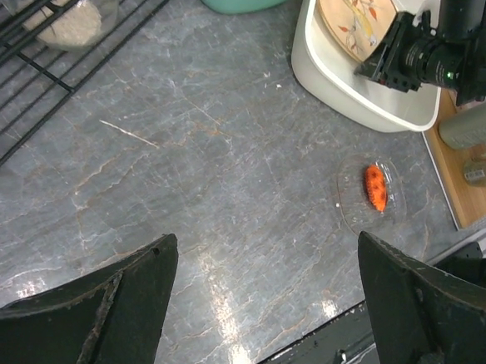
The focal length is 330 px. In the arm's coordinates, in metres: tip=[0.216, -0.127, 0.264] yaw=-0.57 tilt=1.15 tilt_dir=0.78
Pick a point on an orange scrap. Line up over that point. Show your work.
Orange scrap: pixel (374, 178)
Spot straight below the gripper: (167, 261)
Error right in the image ~ 0.313 m
Error up in the image ~ 0.136 m
Image right, in the arm's axes = (cos(yaw), sin(yaw)) = (cos(-0.57), sin(-0.57)) = (0.842, -0.540)
Image up, in the arm's axes = (-sin(yaw), cos(yaw)) = (0.540, 0.842)
Move = error right * image right + error up * image up = 0.313 * (0.842, -0.540) + 0.136 * (0.540, 0.842) = (0.337, -0.055) m
Goal = tip + move = (0.216, -0.127) + (0.337, -0.055) = (0.553, -0.182) m
Length of the move = sqrt(0.337**2 + (-0.055)**2) = 0.341 m
Already lined up (within 0.02 m)? 0.341 >= 0.02, so no
